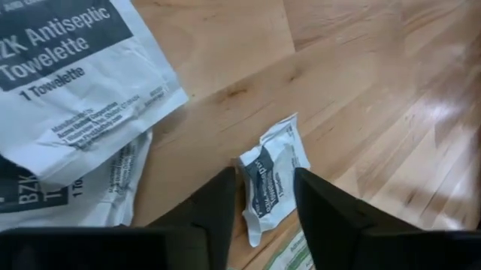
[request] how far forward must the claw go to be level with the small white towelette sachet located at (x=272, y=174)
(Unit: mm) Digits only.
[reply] 11
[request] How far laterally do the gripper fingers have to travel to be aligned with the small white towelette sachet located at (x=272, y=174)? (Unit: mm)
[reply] 5 to the right
